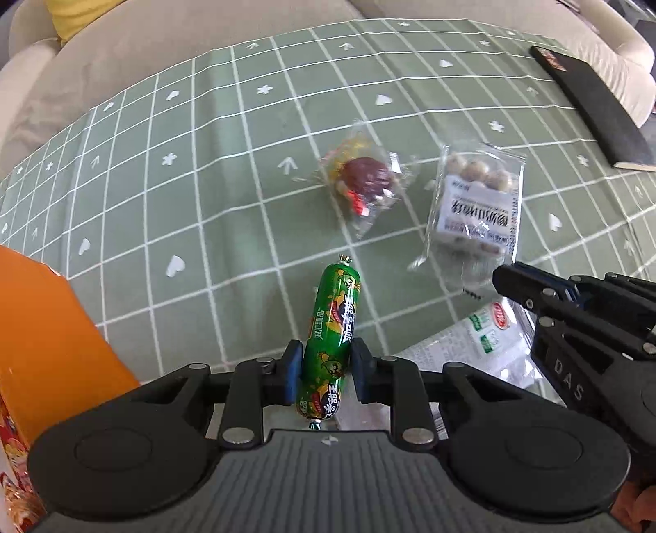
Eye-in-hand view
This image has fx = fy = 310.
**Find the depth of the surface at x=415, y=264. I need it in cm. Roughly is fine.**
The depth is 19 centimetres.

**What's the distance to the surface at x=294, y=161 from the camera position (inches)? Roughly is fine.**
Roughly 8 inches from the viewpoint.

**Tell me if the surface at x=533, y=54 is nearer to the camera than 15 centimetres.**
no

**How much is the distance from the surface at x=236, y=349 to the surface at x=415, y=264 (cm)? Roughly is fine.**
Looks like 12 centimetres.

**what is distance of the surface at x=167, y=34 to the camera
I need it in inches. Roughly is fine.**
Its depth is about 11 inches.

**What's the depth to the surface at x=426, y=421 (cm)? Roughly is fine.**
It's 7 centimetres away.

